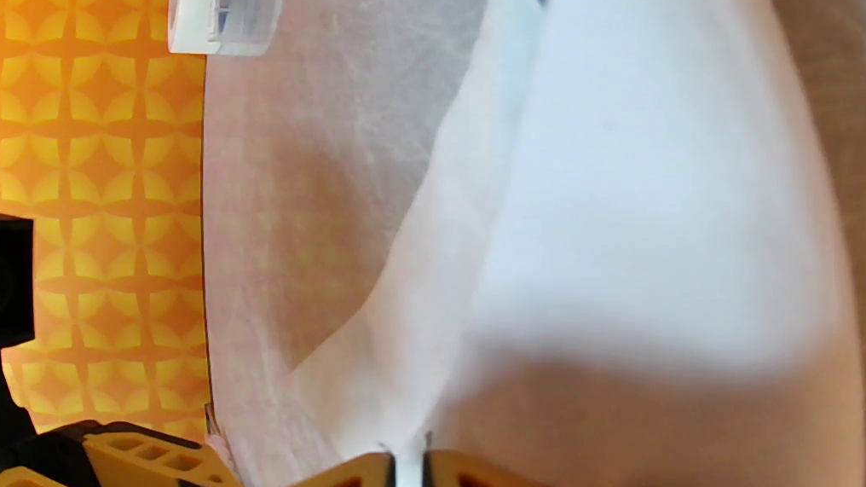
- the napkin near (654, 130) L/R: Right.
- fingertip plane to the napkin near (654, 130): 5 millimeters.
